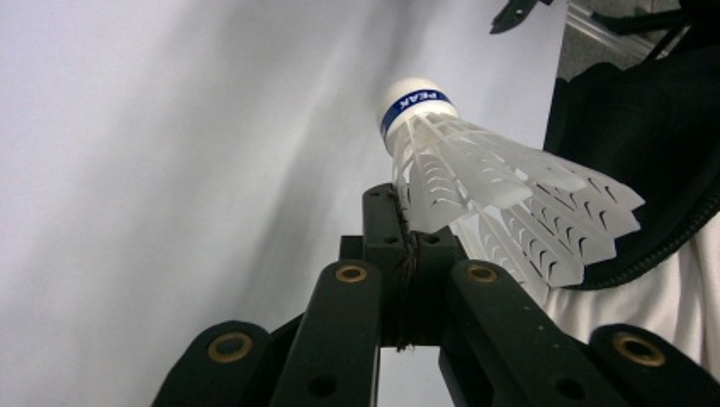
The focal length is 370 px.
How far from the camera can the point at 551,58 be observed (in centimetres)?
26.3

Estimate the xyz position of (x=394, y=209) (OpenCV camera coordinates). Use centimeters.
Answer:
(0.9, 0.2, 10.1)

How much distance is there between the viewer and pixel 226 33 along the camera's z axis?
20.8cm

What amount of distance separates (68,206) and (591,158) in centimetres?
30.1

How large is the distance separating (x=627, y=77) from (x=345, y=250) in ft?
0.92

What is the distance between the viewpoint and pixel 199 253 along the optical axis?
17.7cm

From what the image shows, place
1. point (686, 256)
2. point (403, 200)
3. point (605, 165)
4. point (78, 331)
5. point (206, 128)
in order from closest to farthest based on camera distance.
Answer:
point (403, 200) → point (78, 331) → point (206, 128) → point (686, 256) → point (605, 165)

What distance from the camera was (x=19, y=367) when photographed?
0.15m

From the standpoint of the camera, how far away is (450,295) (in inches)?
2.91

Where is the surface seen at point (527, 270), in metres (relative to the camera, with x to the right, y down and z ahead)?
(0.048, 0.019, 0.105)

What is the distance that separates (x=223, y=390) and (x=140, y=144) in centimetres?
17.0

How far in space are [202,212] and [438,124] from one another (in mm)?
133

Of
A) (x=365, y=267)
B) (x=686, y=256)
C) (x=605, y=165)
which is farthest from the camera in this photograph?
(x=605, y=165)

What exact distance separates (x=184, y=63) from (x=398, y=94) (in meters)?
0.15

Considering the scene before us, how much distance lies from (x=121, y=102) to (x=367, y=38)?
0.14 meters

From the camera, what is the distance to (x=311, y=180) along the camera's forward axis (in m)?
0.20

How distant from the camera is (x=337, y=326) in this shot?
0.197 feet

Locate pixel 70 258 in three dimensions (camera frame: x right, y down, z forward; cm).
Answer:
(-13.0, 2.5, 16.4)

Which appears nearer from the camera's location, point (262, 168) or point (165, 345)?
point (165, 345)

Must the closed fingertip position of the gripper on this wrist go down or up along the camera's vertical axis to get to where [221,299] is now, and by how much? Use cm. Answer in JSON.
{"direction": "down", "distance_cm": 3.8}

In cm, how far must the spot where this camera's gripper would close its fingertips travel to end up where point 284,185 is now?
9.7

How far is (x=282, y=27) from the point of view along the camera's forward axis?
0.22m

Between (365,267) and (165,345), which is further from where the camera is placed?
(165,345)

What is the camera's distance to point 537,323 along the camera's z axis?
6.1 cm

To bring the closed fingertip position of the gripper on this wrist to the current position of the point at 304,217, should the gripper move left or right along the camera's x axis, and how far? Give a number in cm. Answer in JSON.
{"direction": "left", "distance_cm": 3.9}

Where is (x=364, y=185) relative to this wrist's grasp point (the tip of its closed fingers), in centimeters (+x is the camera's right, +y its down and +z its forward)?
(-0.7, -1.8, 9.2)

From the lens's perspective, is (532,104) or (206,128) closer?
(206,128)
